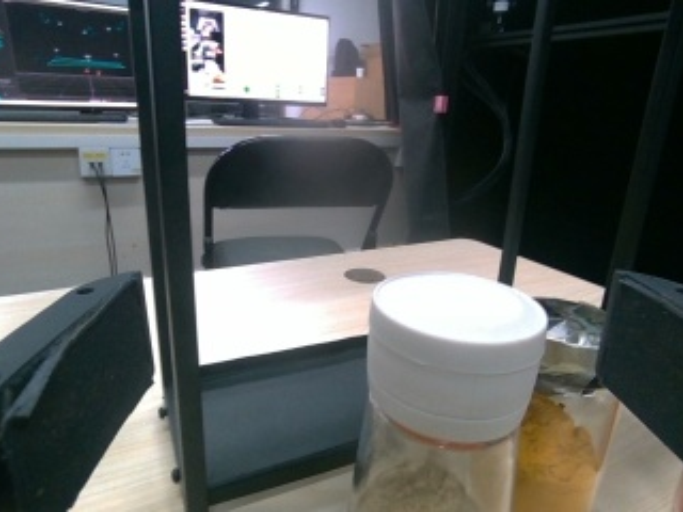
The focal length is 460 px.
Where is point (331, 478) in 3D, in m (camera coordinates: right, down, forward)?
(-0.006, 0.132, 0.274)

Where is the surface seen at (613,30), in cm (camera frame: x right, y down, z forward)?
(69.2, -57.3, 119.6)

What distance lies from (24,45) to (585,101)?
1815 mm

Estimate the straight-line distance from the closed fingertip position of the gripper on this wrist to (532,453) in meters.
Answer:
0.170

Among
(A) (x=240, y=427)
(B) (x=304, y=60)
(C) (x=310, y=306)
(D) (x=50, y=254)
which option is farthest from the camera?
(B) (x=304, y=60)

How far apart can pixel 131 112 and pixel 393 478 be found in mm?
1901

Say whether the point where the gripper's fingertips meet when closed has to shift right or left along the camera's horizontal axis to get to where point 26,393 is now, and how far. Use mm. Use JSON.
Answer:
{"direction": "left", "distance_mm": 47}

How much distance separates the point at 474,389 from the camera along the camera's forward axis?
0.428 ft

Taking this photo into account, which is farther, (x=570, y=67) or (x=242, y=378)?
(x=570, y=67)

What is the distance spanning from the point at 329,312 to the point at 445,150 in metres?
1.272

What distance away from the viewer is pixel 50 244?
4.681 ft

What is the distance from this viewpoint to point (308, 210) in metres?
1.791

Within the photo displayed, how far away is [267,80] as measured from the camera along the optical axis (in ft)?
6.169

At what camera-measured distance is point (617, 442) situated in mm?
310

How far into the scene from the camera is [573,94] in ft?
4.724

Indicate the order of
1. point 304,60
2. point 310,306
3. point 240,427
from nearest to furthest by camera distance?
point 240,427, point 310,306, point 304,60

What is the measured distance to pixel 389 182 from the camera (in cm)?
119.1

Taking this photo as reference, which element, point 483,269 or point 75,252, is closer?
point 483,269

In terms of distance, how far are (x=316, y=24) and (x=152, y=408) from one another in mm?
1909

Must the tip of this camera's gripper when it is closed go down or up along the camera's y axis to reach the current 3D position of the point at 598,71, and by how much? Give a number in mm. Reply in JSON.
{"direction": "up", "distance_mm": 541}

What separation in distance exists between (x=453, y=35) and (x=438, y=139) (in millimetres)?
332

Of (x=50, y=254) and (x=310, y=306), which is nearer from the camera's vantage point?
(x=310, y=306)

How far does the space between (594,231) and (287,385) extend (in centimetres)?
136.0

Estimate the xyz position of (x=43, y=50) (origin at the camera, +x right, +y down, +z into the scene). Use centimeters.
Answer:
(-101.9, -70.6, 154.9)

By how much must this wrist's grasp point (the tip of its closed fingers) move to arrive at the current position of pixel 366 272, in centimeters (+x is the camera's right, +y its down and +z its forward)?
(2.6, 1.3, 50.4)

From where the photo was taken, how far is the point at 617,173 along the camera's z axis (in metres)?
1.337

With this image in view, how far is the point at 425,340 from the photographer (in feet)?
0.429
